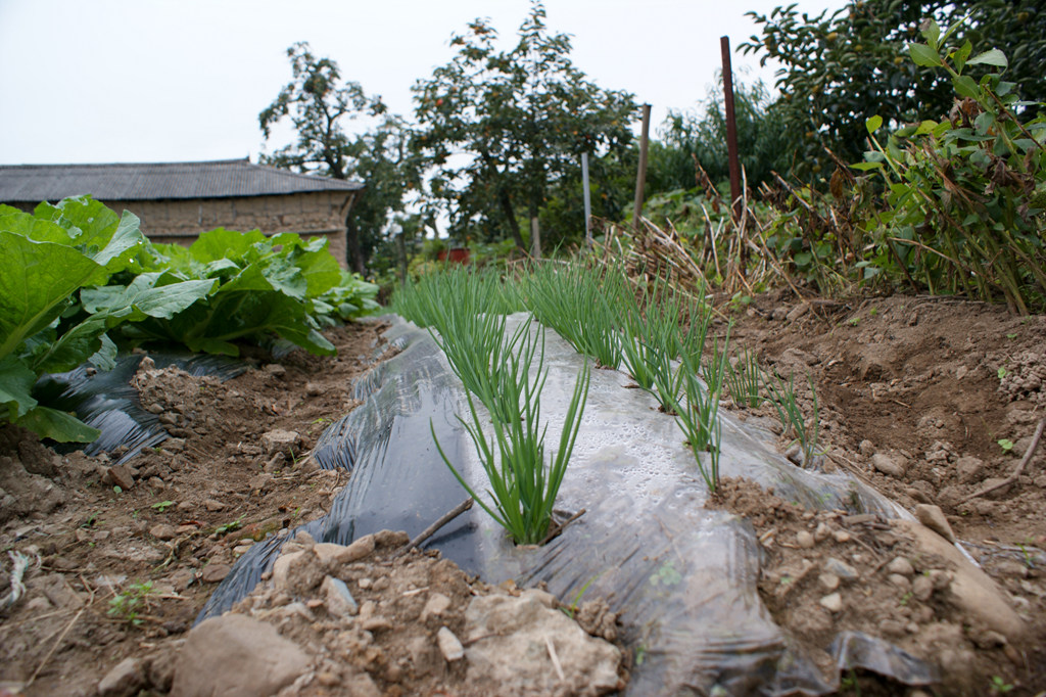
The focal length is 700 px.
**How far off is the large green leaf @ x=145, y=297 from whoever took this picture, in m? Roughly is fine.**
Depth: 1.48 m.

